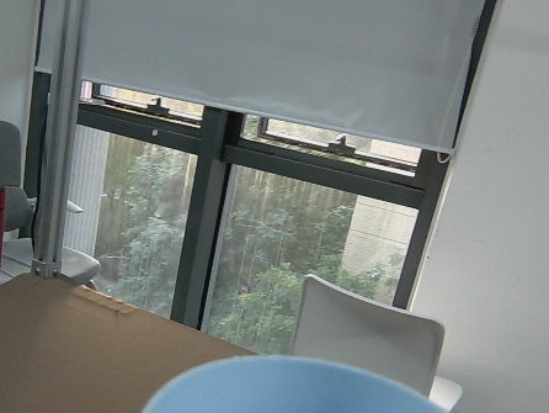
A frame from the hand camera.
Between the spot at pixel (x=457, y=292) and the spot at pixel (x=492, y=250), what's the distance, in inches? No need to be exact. Roughly 6 in.
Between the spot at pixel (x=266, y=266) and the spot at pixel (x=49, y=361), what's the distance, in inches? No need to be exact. Roughly 68 in.
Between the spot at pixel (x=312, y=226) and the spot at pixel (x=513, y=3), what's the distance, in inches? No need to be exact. Roughly 40 in.
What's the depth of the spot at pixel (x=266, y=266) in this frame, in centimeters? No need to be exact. I'd estimate 233 cm.
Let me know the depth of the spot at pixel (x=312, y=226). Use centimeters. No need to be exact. Looks like 223 cm.
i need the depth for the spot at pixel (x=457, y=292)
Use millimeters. Around 1718 mm.
